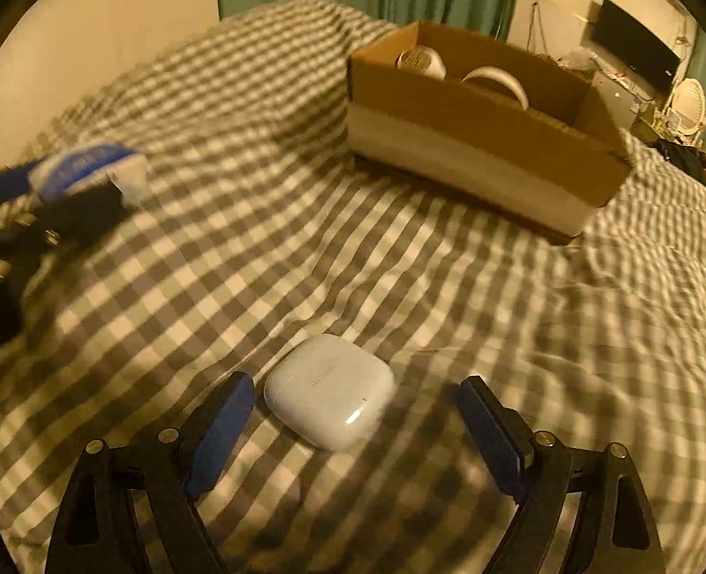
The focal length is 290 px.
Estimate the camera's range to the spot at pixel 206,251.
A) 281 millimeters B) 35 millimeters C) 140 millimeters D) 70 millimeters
C)
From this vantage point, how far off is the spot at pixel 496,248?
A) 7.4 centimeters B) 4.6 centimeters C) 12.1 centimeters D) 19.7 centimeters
D)
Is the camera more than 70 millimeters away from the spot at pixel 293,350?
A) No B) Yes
B)
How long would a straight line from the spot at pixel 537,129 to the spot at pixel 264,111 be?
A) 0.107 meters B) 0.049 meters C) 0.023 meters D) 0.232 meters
D)
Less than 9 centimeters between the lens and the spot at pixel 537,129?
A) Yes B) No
B)
